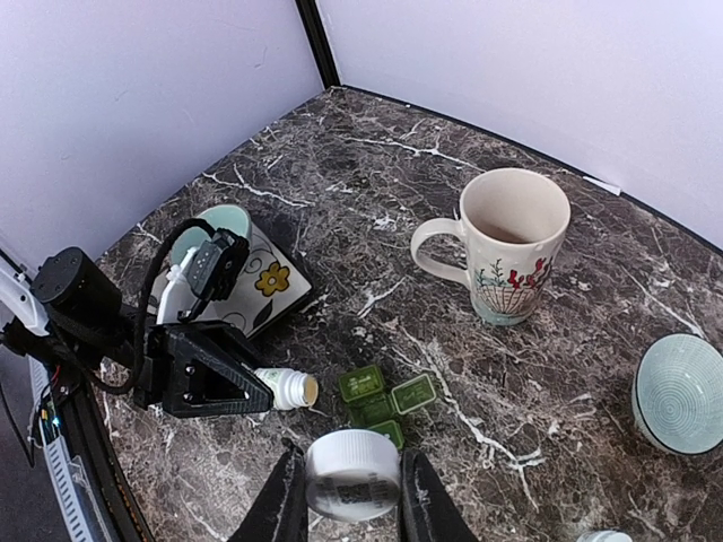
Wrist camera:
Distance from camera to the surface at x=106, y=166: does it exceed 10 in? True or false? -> true
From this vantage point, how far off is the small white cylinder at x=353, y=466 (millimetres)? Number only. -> 80
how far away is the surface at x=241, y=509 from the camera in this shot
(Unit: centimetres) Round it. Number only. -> 32
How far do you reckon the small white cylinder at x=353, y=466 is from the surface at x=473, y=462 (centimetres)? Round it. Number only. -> 28
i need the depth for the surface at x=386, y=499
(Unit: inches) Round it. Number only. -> 3
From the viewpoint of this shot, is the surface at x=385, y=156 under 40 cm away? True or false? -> false
